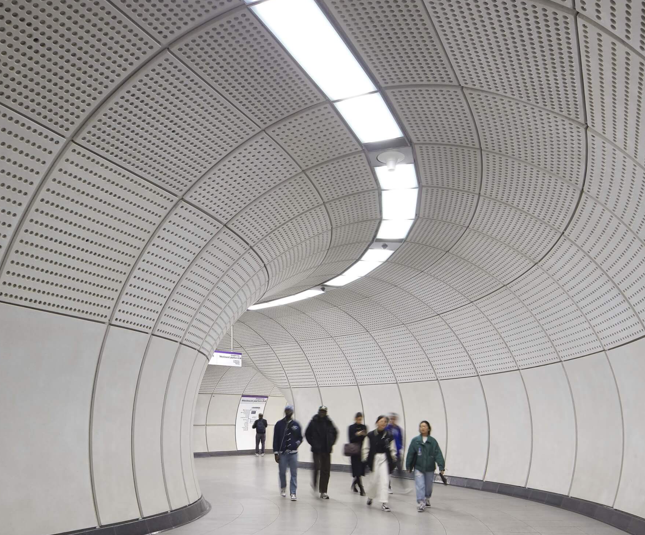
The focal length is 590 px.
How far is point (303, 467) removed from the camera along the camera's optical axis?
73.5 feet

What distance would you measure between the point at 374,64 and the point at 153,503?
6917 mm

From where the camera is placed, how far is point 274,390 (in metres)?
30.7

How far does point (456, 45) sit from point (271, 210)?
4.40m

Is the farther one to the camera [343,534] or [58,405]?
[343,534]

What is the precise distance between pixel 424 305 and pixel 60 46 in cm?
1294

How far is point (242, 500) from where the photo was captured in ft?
40.9

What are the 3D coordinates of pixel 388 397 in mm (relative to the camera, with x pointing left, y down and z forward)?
(-2316, 4542, 20894)

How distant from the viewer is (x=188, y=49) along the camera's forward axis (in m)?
5.73

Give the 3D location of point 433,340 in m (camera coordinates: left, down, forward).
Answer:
(-3.36, 2.19, 17.91)

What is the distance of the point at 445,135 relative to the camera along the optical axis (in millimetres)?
7908

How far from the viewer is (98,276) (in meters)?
7.63

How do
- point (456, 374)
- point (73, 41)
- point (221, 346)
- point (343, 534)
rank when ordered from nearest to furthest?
point (73, 41) < point (343, 534) < point (456, 374) < point (221, 346)

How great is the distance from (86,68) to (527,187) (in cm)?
627

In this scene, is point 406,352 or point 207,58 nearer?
point 207,58

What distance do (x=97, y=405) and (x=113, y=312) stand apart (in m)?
1.25

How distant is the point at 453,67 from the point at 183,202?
12.7 feet

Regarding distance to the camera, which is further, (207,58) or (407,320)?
(407,320)

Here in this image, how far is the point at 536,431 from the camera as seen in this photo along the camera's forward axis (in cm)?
1459

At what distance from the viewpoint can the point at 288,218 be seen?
10084 mm

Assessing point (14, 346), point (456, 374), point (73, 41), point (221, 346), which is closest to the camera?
point (73, 41)

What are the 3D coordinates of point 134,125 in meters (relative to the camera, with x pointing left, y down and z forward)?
(2.02, -1.53, 6.37)

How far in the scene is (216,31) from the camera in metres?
5.58
